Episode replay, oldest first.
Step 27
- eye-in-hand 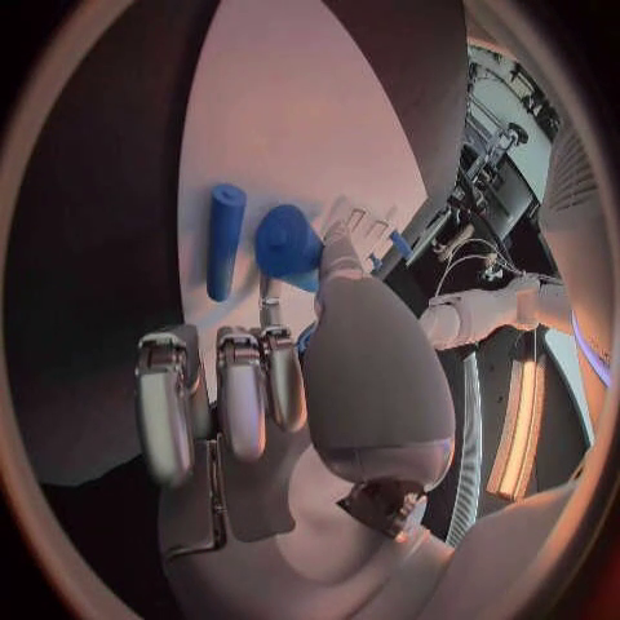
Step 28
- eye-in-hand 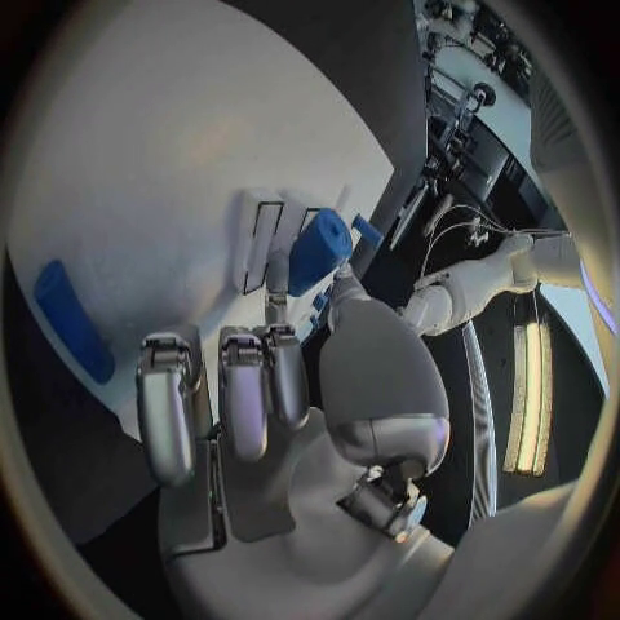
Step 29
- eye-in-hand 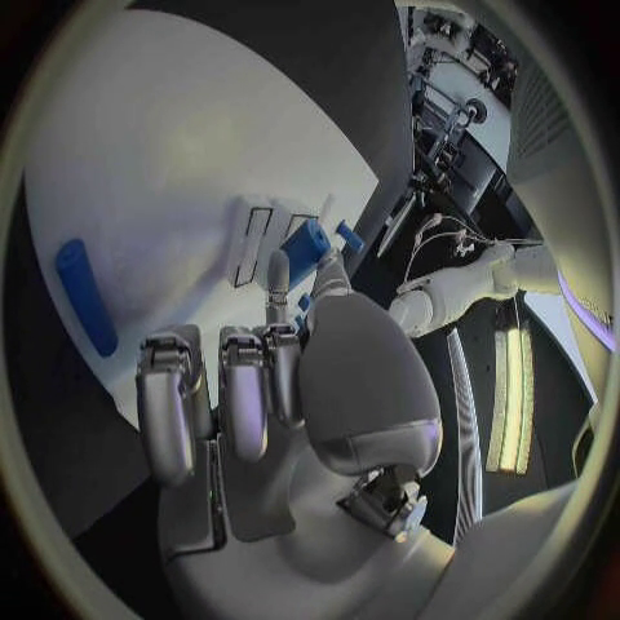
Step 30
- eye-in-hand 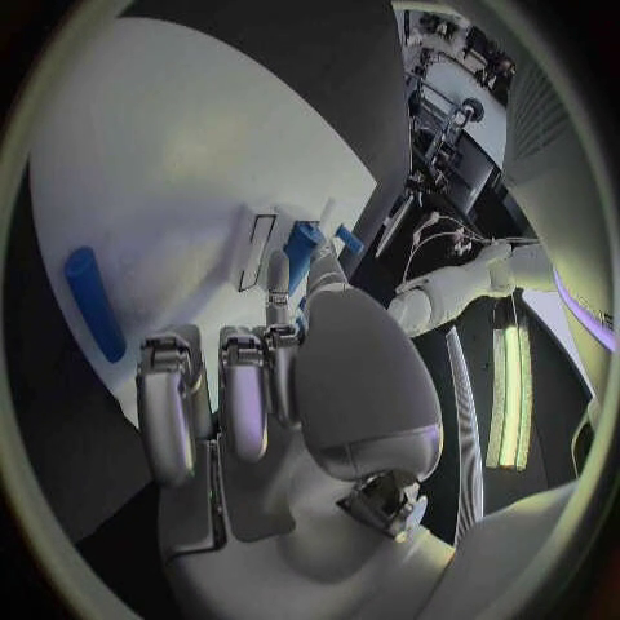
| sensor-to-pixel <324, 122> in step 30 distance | 4.1 inches |
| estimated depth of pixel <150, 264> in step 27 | 2.5 inches |
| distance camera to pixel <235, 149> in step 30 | 2.9 inches |
